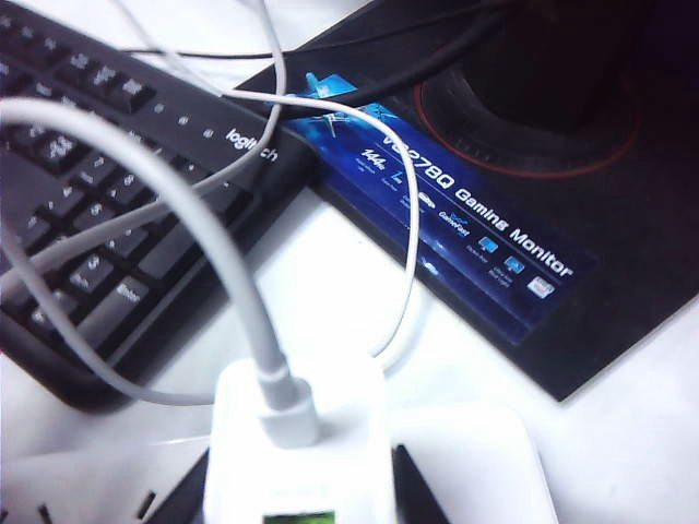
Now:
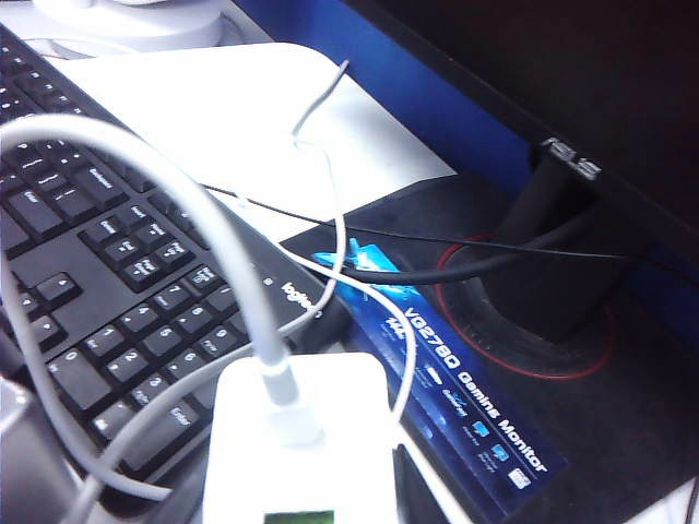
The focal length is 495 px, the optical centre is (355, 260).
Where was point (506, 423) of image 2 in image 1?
[517, 232]
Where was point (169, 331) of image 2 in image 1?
[100, 207]
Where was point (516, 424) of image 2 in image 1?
[529, 231]
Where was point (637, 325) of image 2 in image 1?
[667, 98]
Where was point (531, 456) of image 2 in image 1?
[552, 262]
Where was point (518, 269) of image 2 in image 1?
[508, 50]
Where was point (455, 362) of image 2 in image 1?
[450, 181]
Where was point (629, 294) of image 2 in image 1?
[653, 64]
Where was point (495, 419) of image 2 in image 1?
[504, 231]
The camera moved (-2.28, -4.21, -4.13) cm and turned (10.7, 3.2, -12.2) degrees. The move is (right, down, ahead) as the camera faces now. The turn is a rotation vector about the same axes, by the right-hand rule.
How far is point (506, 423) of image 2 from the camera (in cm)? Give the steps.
In image 1: (517, 232)
Lens distortion: small
Corrected for the turn = (517, 232) rotated by (-10.7, -3.2, 12.2) degrees = (481, 356)
Disparity in y = 356 - 423 = -67 px
Pixels from centre = 356 - 260 = 96 px
Depth = (focal length * move down - pixels from centre * move ahead) / disparity = (495 * (-4.21) - 96 * (-4.13)) / (-67) = (-2083.95 - (-396.48)) / (-67) = -1687.47 / (-67) = 25.2 cm
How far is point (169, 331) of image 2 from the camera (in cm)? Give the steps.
In image 1: (100, 207)
Lens distortion: small
Corrected for the turn = (100, 207) rotated by (-10.7, -3.2, 12.2) degrees = (75, 242)
Disparity in x = 75 - 169 = -94 px
Pixels from centre = 75 - 355 = -280 px
Depth = (focal length * move right - pixels from centre * move ahead) / disparity = (495 * (-2.28) - (-280) * (-4.13)) / (-94) = (-1128.6 - 1156.4) / (-94) = -2285 / (-94) = 24.3 cm
